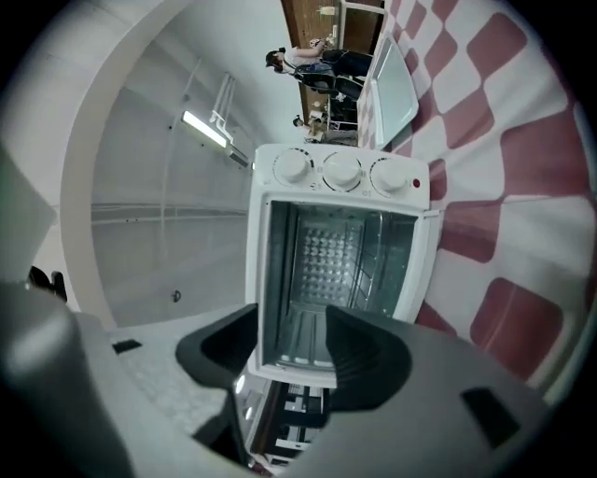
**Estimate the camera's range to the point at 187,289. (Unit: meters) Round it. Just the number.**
2.8

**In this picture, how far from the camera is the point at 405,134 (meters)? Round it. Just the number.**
0.2

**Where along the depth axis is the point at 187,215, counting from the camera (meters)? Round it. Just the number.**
2.6

